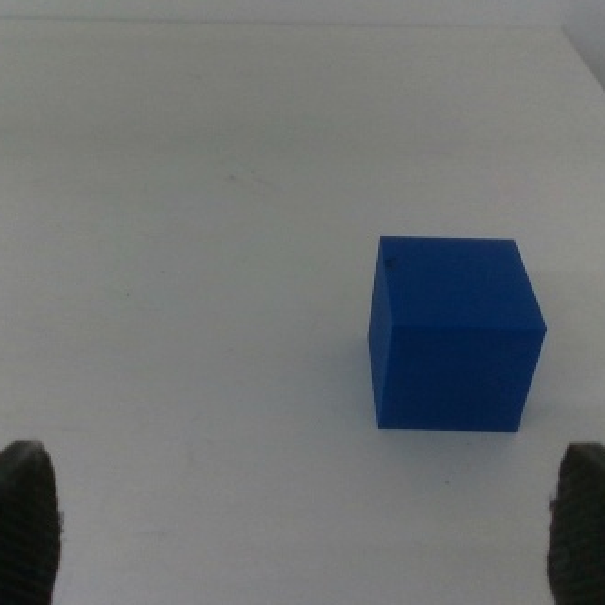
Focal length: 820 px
Counting only the direction the gripper points, the blue cube is ahead of the jaw tips by 149mm.
Measured sideways from the fingers, the position of the blue cube is 55mm right.
